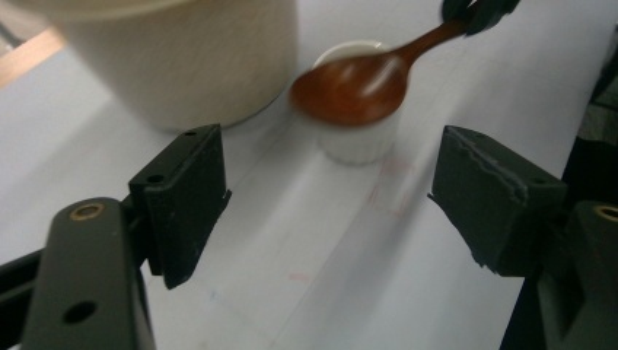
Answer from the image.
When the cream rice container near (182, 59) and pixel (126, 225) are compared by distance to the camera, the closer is pixel (126, 225).
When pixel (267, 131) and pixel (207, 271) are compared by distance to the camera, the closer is pixel (207, 271).
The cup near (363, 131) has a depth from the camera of 8 inches.
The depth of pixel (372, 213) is 9 inches.
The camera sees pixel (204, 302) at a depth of 8 inches.
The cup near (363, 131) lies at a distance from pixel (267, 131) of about 4 inches.
